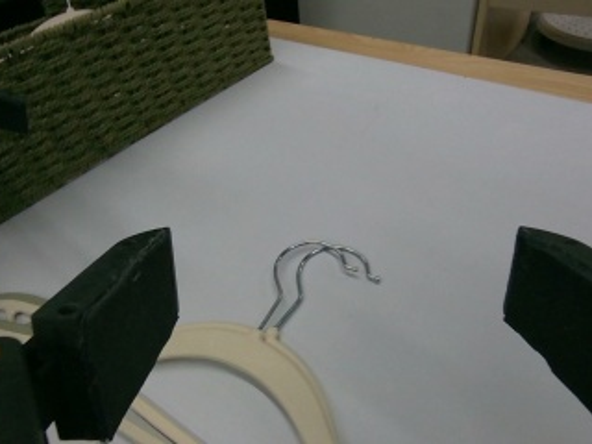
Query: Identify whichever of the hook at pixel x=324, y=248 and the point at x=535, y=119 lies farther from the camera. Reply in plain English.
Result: Between the point at x=535, y=119 and the hook at pixel x=324, y=248, the one that lies farther from the camera is the point at x=535, y=119.
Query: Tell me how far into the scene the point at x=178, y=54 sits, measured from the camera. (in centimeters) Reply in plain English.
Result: The distance from the camera to the point at x=178, y=54 is 40.5 cm.
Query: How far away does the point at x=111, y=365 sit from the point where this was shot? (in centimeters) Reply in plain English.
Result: The camera sees the point at x=111, y=365 at a depth of 6.9 cm.
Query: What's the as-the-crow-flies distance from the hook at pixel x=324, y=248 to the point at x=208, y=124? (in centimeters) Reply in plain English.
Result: The Euclidean distance from the hook at pixel x=324, y=248 to the point at x=208, y=124 measures 21.2 cm.
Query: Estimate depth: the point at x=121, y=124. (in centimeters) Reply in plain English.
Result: The point at x=121, y=124 sits 38.9 cm from the camera.
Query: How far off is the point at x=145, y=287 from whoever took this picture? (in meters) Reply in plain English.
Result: From where the picture was taken, the point at x=145, y=287 is about 0.080 m away.
